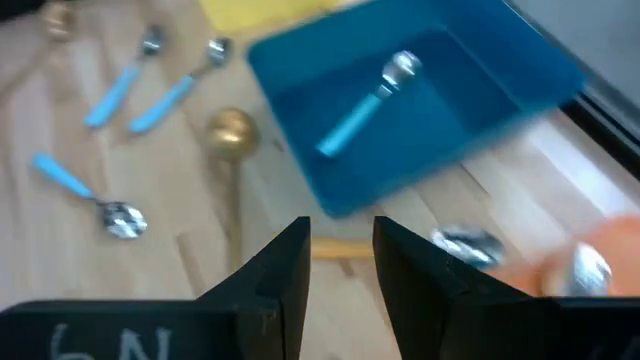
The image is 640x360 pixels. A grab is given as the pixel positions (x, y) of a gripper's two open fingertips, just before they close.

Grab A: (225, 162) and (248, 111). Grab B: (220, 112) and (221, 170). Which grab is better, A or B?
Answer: B

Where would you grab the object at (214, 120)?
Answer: [[213, 112], [256, 168]]

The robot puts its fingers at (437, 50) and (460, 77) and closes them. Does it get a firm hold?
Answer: No

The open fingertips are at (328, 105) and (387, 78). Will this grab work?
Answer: No

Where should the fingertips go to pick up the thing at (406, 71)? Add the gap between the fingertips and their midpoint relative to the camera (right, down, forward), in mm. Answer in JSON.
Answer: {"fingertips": [[388, 63], [413, 89]], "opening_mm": 45, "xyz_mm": [91, -110, 359]}

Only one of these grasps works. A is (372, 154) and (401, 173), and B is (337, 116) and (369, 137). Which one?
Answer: B

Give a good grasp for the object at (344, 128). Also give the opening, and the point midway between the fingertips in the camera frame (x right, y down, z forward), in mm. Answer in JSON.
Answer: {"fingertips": [[339, 119], [366, 135]], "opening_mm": 34, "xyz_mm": [36, -50, 338]}

